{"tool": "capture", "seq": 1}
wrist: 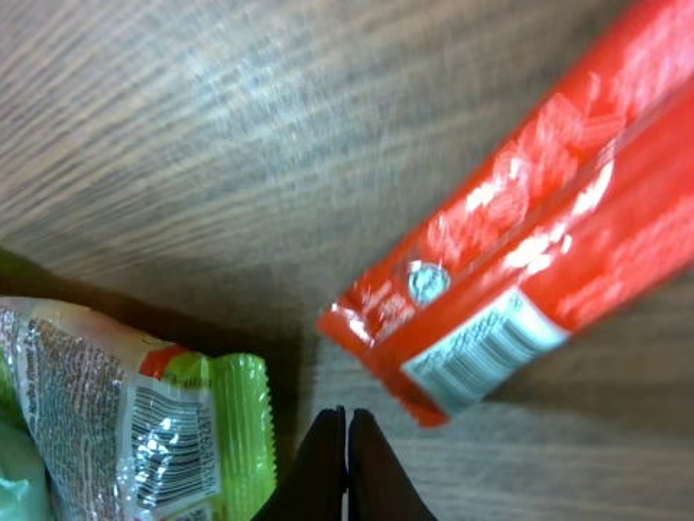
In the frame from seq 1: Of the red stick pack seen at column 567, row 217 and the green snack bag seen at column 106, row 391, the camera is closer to the red stick pack.
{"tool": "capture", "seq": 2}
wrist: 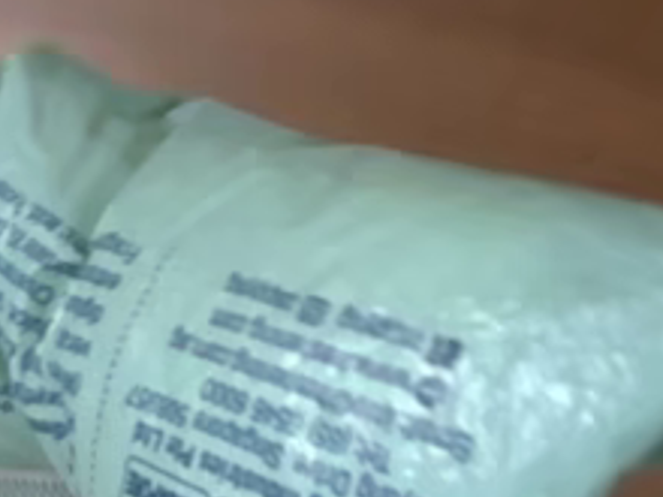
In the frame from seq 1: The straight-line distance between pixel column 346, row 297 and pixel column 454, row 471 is 2 inches.
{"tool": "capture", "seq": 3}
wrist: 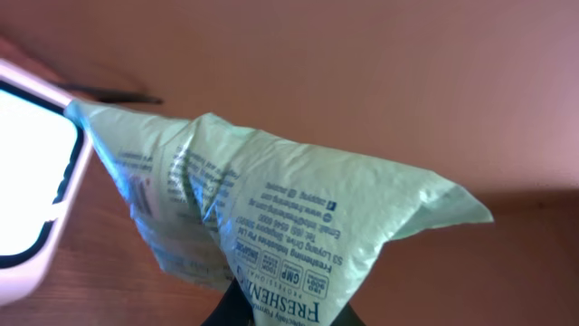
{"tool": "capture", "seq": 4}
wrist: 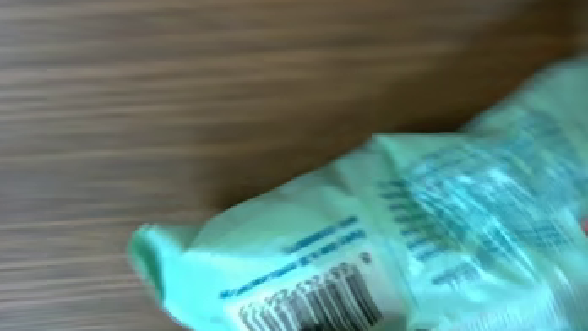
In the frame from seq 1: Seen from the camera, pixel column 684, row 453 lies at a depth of 3 inches.
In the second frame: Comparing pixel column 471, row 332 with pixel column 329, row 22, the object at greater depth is pixel column 329, row 22.
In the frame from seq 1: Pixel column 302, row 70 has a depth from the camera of 3 inches.
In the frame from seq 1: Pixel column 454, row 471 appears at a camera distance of 4 inches.
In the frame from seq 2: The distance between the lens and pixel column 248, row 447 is 3 inches.
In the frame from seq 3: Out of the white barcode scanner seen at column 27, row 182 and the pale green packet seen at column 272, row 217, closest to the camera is the pale green packet.
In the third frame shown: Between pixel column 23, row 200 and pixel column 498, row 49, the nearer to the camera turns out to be pixel column 23, row 200.
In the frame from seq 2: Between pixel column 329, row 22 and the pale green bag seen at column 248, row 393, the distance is 14 inches.
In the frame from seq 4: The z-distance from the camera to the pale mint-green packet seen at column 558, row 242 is 4 inches.
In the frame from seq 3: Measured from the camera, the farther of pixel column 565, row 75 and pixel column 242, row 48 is pixel column 565, row 75.
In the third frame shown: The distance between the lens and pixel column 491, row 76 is 12 inches.
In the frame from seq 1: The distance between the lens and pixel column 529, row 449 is 4 inches.
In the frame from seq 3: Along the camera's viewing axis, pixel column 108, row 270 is 11 inches out.
